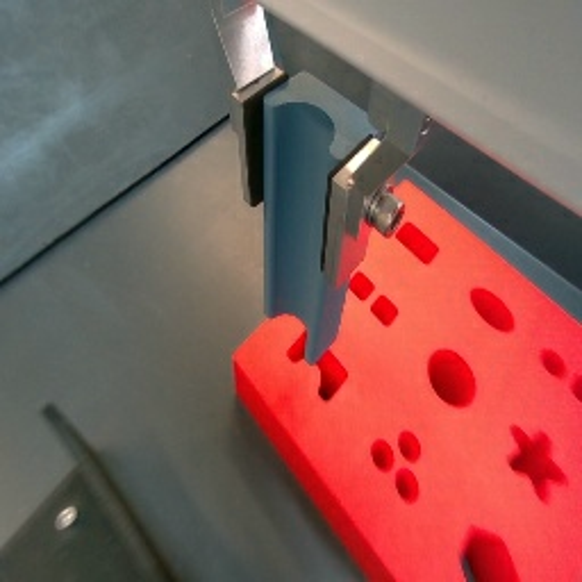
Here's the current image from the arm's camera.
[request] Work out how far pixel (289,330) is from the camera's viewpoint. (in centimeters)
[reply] 27.6
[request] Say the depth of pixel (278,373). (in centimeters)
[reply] 25.9
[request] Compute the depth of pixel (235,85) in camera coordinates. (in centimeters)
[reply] 13.0
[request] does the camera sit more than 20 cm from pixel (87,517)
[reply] Yep
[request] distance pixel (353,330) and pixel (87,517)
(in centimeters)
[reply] 21.8
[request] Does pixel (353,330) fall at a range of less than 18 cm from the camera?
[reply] Nope
